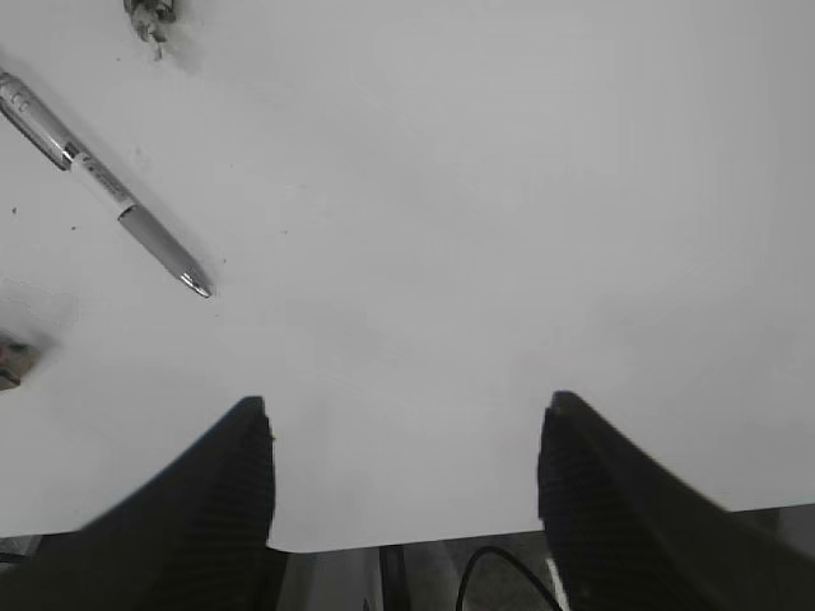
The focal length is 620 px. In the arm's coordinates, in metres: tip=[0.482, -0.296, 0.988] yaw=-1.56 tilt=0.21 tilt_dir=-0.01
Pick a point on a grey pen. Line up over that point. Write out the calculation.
Grey pen: pixel (21, 107)
Where the gripper would land: (394, 249)
Error right in the picture ≈ -0.173 m
Error up in the picture ≈ 0.068 m
Picture right, in the arm's axes = (cos(yaw), sin(yaw)) = (cos(-1.56), sin(-1.56)) = (0.011, -1.000)
Picture up, in the arm's axes = (-sin(yaw), cos(yaw)) = (1.000, 0.011)
Move = error right × picture right + error up × picture up = -0.173 × (0.011, -1.000) + 0.068 × (1.000, 0.011) = (0.066, 0.174) m
Target = tip + move = (0.482, -0.296) + (0.066, 0.174) = (0.548, -0.122) m
Distance to move = √(0.066² + 0.174²) = 0.186 m
Lined up to begin with (within 0.02 m)? 0.186 ≥ 0.02, so no
